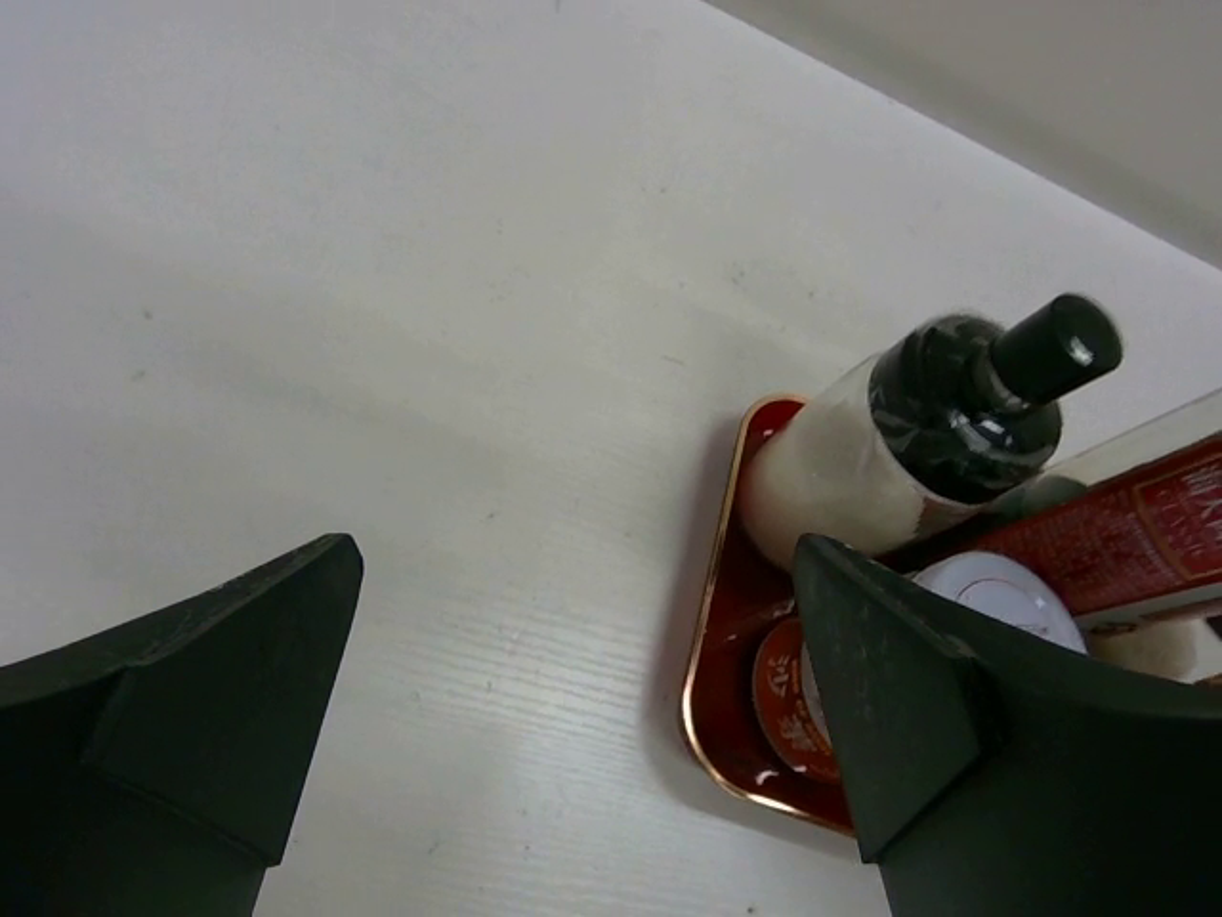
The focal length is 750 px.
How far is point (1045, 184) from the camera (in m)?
0.51
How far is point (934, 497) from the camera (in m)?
0.23
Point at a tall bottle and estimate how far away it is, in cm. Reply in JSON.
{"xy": [944, 421], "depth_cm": 21.8}
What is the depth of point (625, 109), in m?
0.39
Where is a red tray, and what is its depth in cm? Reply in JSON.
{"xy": [749, 593], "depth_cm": 29.6}
